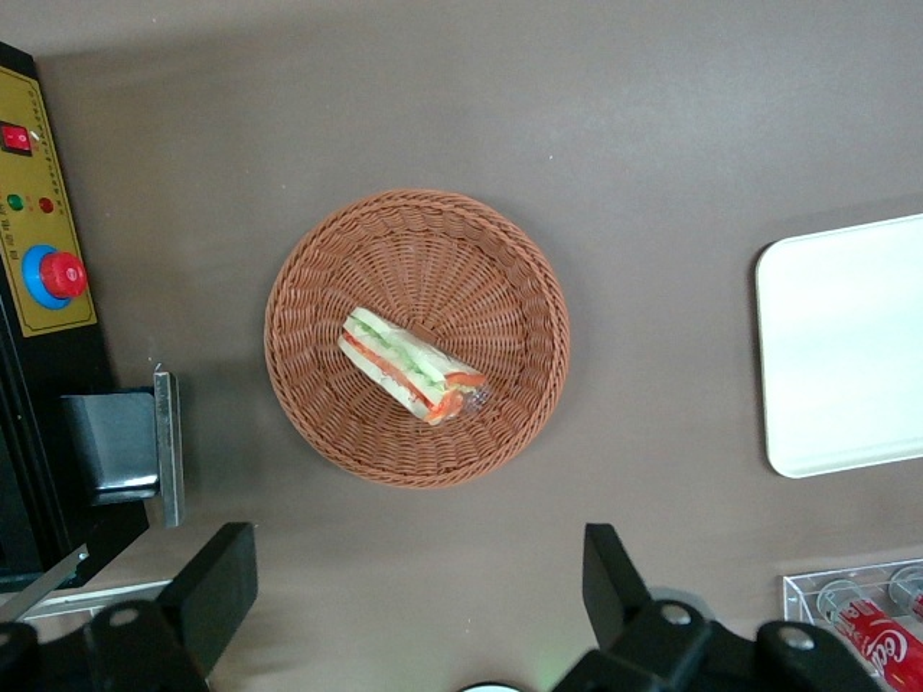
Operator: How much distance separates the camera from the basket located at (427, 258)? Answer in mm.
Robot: Approximately 558 millimetres.
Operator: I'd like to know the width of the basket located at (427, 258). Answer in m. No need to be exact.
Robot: It measures about 0.29 metres.
